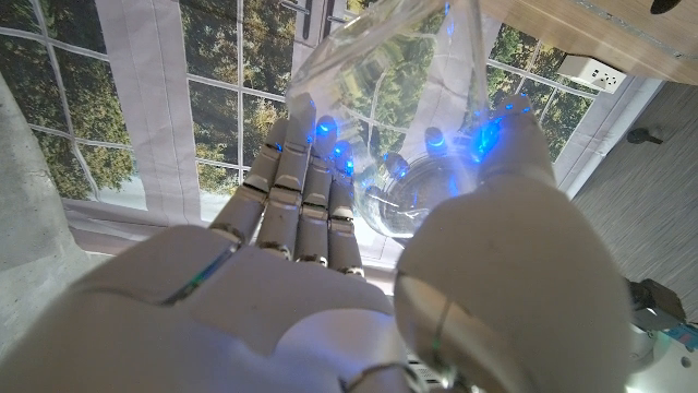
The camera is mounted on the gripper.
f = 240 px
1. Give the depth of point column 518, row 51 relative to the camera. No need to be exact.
It's 63 cm away.
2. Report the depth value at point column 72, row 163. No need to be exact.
Estimated at 64 cm.
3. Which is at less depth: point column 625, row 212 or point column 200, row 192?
Point column 200, row 192 is closer.
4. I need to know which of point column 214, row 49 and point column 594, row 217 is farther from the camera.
Point column 594, row 217 is farther.
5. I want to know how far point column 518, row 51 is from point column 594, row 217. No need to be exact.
I'd say 136 cm.
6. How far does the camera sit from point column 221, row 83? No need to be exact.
Looks like 58 cm.
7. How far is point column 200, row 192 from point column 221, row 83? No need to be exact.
Approximately 30 cm.
